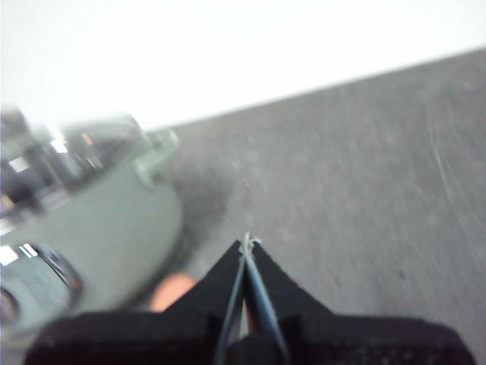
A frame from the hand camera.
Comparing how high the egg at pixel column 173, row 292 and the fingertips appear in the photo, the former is lower.
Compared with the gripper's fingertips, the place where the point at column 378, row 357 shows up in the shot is lower.
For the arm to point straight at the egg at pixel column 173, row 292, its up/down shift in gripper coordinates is 0.120 m down.
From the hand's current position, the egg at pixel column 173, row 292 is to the left.
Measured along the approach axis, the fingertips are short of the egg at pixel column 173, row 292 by 0.121 m.
